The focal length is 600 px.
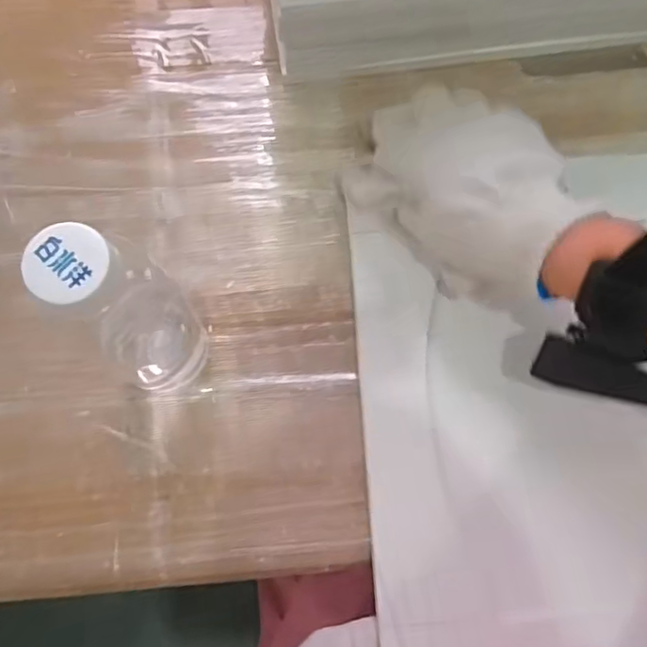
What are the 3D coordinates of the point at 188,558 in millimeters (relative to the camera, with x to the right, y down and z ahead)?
(-83, 141, 368)

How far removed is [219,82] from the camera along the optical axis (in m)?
0.442

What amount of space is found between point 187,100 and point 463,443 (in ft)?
1.021

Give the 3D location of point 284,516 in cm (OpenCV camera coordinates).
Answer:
(-2.5, 11.8, 37.6)

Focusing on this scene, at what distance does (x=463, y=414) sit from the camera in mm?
382

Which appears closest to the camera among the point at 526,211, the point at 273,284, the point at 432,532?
the point at 526,211

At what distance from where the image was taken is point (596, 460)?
385mm

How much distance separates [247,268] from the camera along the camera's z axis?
1.342ft

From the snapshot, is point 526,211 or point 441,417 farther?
point 441,417

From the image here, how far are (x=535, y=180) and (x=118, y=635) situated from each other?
110.1 centimetres

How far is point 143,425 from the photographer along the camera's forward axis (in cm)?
38.5

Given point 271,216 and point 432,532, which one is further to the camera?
point 271,216

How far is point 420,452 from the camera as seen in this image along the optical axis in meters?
0.373

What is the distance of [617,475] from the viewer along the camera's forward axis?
15.13 inches

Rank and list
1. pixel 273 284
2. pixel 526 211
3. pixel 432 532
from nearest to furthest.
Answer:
1. pixel 526 211
2. pixel 432 532
3. pixel 273 284

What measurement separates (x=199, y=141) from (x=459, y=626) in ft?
1.174

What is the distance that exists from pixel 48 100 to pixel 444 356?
0.340 meters

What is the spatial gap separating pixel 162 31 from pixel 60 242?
30.3 centimetres

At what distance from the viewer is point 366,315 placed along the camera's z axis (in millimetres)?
392

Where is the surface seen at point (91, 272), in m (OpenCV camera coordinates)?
(-0.082, -0.018, 0.208)

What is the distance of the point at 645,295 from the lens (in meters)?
0.288

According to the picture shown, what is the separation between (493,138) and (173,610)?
1024mm
